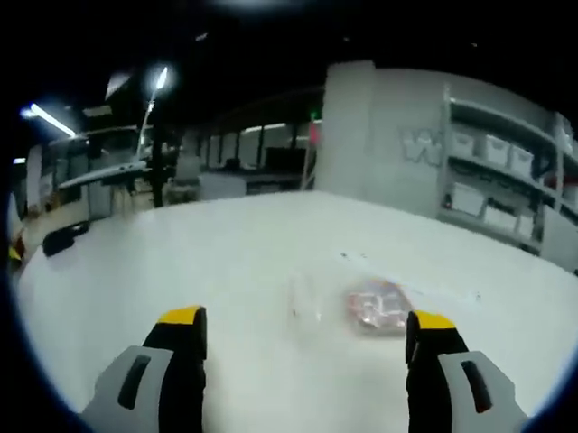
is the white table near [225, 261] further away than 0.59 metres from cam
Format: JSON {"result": false}
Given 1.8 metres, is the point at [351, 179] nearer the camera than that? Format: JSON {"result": false}
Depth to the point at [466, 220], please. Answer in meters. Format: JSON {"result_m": 1.38}
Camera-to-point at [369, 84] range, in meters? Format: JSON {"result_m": 1.90}
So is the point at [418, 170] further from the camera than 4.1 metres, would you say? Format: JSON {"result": false}
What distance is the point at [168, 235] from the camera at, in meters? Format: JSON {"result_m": 0.29}
